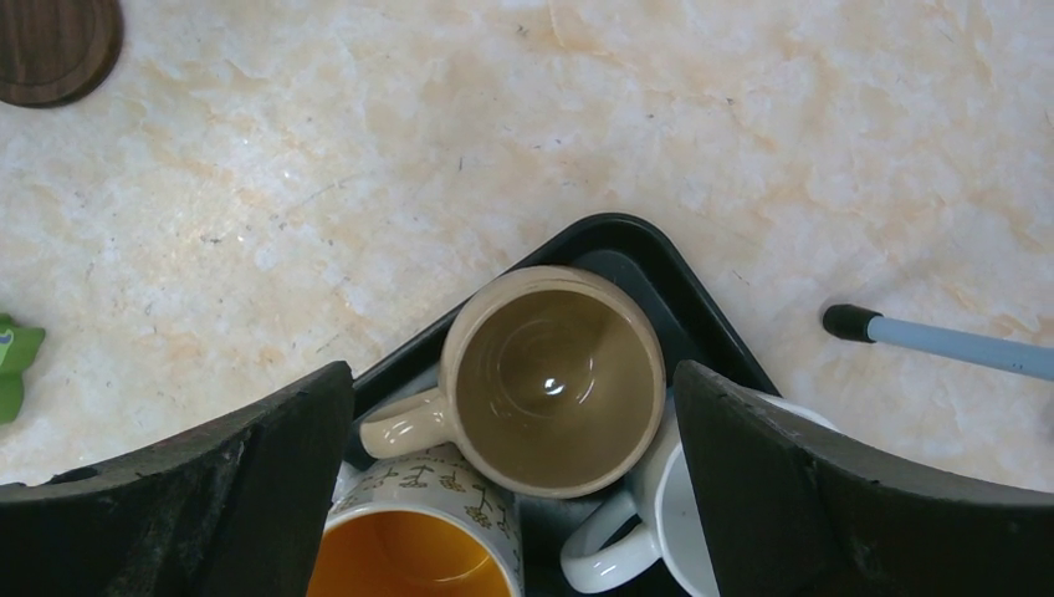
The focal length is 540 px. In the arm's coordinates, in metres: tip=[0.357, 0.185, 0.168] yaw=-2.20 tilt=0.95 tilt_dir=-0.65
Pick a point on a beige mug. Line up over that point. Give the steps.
Beige mug: pixel (554, 379)
Where the gripper would land: (507, 361)
Offset right in the image ≈ 0.026 m
Offset up in the image ≈ -0.011 m
Image right, in the arm's axes = (cos(yaw), sin(yaw)) = (cos(-2.20), sin(-2.20)) = (-0.589, -0.808)
Image up, in the arm's axes = (-sin(yaw), cos(yaw)) = (0.808, -0.589)
Move = offset right × image right + offset up × image up = 0.026 × (-0.589, -0.808) + (-0.011) × (0.808, -0.589) = (-0.024, -0.015) m
Goal = tip + move = (0.357, 0.185) + (-0.024, -0.015) = (0.333, 0.170) m
Distance to move = √((-0.024)² + (-0.015)²) = 0.028 m
Lined up before the move (within 0.02 m)? 0.028 ≥ 0.02, so no
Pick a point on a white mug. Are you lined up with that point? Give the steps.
White mug: pixel (673, 524)
Where the gripper would land: (507, 361)
Offset right in the image ≈ 0.066 m
Offset up in the image ≈ -0.062 m
Image right, in the arm's axes = (cos(yaw), sin(yaw)) = (cos(-2.20), sin(-2.20)) = (-0.589, -0.808)
Image up, in the arm's axes = (-sin(yaw), cos(yaw)) = (0.808, -0.589)
Move = offset right × image right + offset up × image up = 0.066 × (-0.589, -0.808) + (-0.062) × (0.808, -0.589) = (-0.089, -0.017) m
Goal = tip + move = (0.357, 0.185) + (-0.089, -0.017) = (0.268, 0.168) m
Distance to move = √((-0.089)² + (-0.017)²) = 0.091 m
Lined up (within 0.02 m)? 0.091 ≥ 0.02, so no
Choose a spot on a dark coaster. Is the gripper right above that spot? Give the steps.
Dark coaster: pixel (50, 42)
Where the gripper would land: (507, 361)
Offset right in the image ≈ -0.254 m
Offset up in the image ≈ 0.172 m
Image right, in the arm's axes = (cos(yaw), sin(yaw)) = (cos(-2.20), sin(-2.20)) = (-0.589, -0.808)
Image up, in the arm's axes = (-sin(yaw), cos(yaw)) = (0.808, -0.589)
Move = offset right × image right + offset up × image up = -0.254 × (-0.589, -0.808) + 0.172 × (0.808, -0.589) = (0.289, 0.104) m
Goal = tip + move = (0.357, 0.185) + (0.289, 0.104) = (0.646, 0.289) m
Distance to move = √(0.289² + 0.104²) = 0.307 m
Lined up (within 0.02 m)? 0.307 ≥ 0.02, so no
